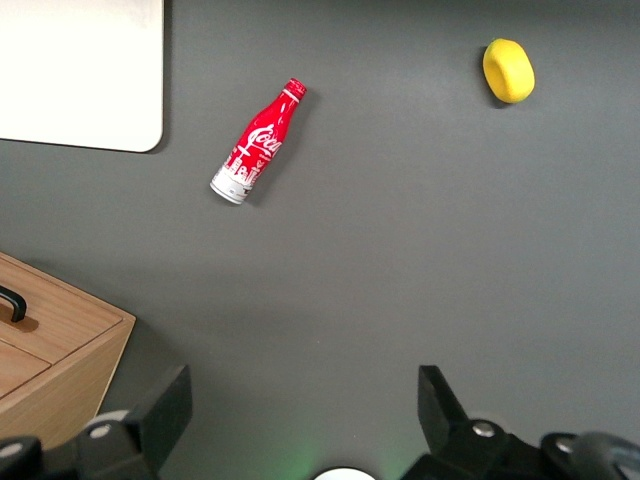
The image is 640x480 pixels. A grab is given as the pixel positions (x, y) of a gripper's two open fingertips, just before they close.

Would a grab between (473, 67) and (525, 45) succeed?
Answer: Yes

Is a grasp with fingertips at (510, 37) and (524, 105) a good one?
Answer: Yes

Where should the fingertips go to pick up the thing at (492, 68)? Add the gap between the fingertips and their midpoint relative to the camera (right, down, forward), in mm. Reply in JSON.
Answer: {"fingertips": [[501, 37], [510, 106]], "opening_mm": 90, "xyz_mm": [245, -226, 515]}

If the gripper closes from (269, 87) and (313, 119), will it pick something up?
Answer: No

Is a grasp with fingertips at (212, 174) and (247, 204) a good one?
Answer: No

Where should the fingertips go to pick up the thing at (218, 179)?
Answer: [[242, 125], [284, 155]]

